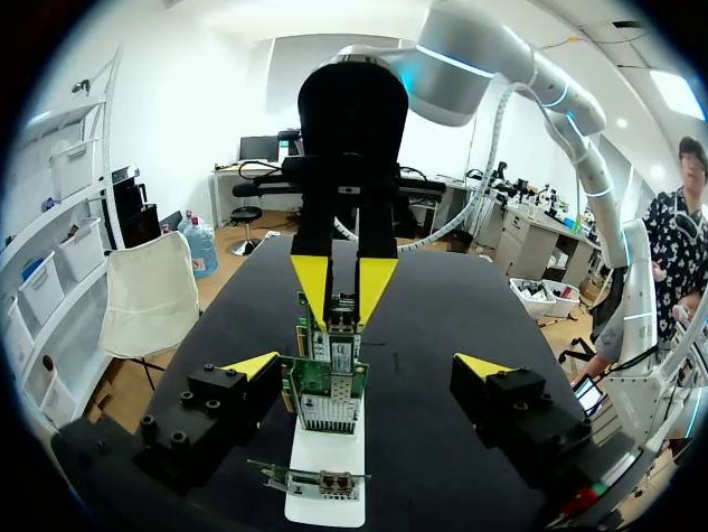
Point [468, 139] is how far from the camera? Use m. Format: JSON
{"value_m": 2.37}
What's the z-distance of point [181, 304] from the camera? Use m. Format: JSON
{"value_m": 0.92}
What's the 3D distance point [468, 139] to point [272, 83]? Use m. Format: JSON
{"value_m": 2.62}
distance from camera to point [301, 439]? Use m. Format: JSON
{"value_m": 0.21}
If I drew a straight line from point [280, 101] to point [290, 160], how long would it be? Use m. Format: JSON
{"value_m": 3.18}
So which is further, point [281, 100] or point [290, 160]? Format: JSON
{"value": "point [281, 100]"}
